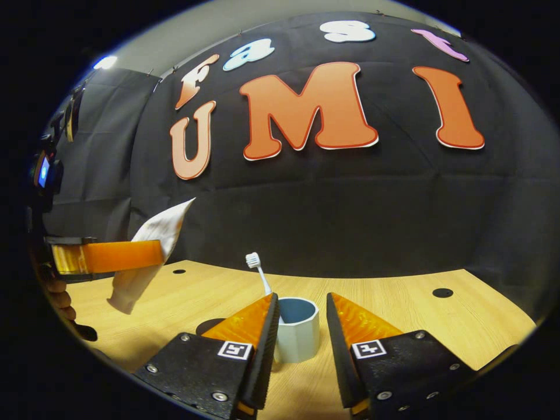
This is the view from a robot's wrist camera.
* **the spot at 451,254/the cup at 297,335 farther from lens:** spot at 451,254
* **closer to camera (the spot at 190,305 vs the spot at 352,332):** spot at 352,332
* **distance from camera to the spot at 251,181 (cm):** 52.2
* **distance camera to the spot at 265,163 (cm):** 48.9
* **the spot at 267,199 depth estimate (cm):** 51.2
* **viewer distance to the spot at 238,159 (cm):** 52.4
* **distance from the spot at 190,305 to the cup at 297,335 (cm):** 30.1
